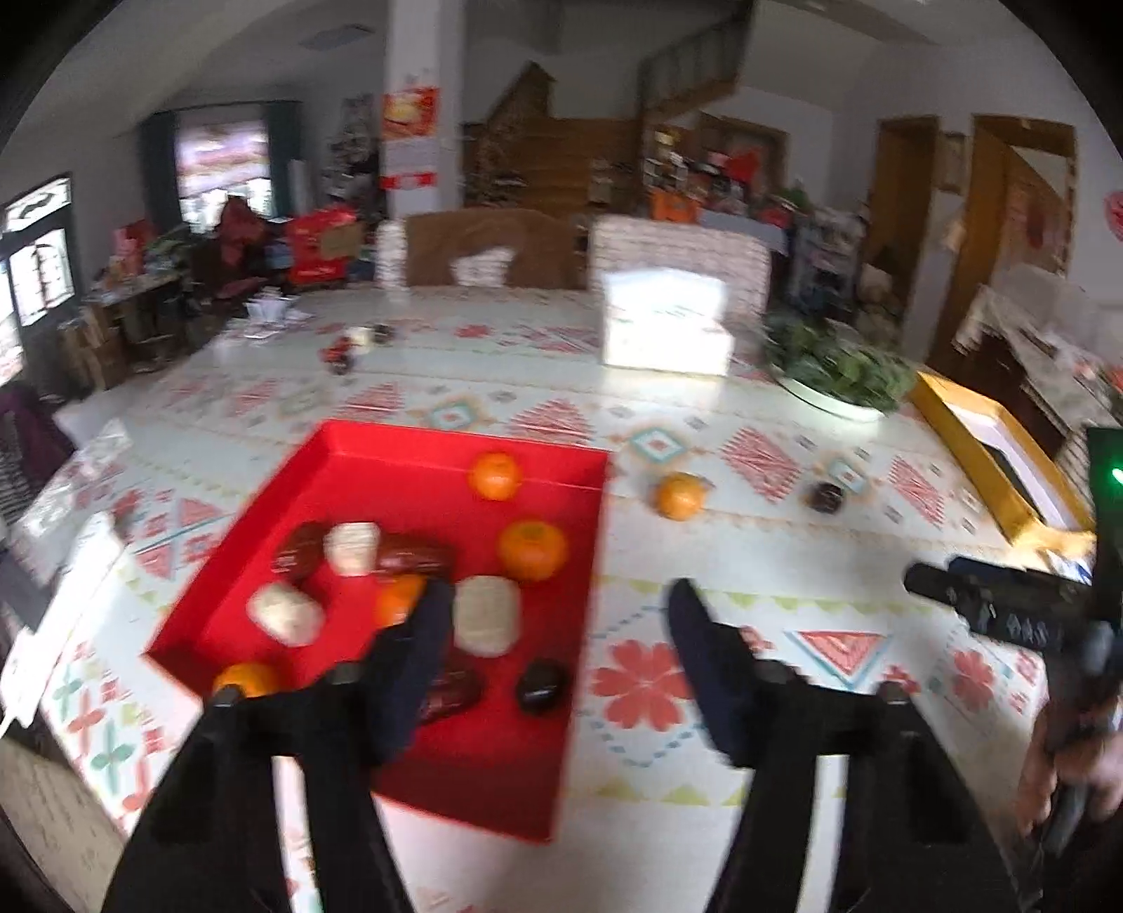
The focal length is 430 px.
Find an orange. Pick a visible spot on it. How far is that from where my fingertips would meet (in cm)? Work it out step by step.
Where the fingertips would meet: pixel (558, 586), depth ≈ 13.1 cm
Orange: pixel (532, 546), depth ≈ 22.7 cm
Ahead = object depth - fingertip depth = 22.7 - 13.1 = 9.6 cm
Right of the fingertips ≈ -1.4 cm
Down from the fingertips ≈ 0.4 cm
Straight-line distance = √(ahead² + right² + down²) = √(9.6² + (-1.4)² + 0.4²) = 9.7 cm
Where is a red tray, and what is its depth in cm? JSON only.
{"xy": [485, 765], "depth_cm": 15.8}
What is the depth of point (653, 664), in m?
0.205
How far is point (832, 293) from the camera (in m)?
2.980
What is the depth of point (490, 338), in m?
0.526
